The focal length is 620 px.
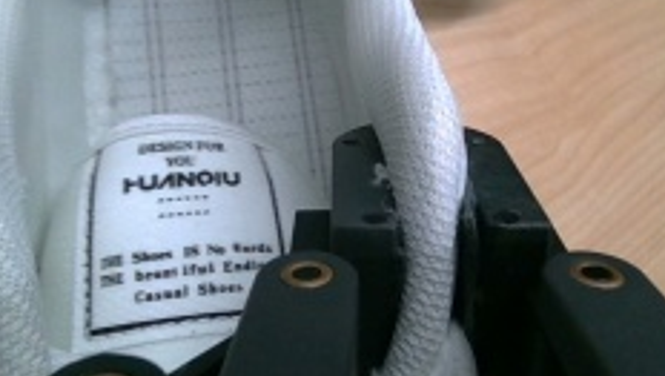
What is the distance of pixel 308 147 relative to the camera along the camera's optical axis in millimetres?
154

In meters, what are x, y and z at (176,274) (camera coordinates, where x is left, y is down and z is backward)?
(0.025, 0.014, -0.101)

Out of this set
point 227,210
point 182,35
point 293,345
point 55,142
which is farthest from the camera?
point 182,35

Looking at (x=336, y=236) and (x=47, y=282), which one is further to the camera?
(x=47, y=282)

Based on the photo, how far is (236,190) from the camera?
120 mm

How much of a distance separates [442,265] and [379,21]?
40 mm

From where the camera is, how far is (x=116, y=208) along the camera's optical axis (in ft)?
0.366

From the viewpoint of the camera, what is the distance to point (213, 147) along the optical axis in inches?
5.21

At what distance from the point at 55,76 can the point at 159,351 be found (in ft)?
0.274

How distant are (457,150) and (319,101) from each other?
7.6 cm

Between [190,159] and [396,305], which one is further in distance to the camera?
[190,159]

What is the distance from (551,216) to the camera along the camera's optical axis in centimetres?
29.9

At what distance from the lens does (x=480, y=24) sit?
1.064ft

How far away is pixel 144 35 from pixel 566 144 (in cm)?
23.2

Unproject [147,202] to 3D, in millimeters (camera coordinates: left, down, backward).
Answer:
(33, 3, -113)

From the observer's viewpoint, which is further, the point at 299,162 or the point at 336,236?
the point at 299,162

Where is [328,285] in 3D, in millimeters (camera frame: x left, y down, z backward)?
(0, 11, -74)

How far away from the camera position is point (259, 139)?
0.148 metres

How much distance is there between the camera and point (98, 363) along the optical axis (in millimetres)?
64

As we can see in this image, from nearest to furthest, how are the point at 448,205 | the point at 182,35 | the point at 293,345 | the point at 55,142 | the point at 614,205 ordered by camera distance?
the point at 293,345, the point at 448,205, the point at 55,142, the point at 182,35, the point at 614,205

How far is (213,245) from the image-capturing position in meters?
0.106

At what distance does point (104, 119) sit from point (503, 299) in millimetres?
113
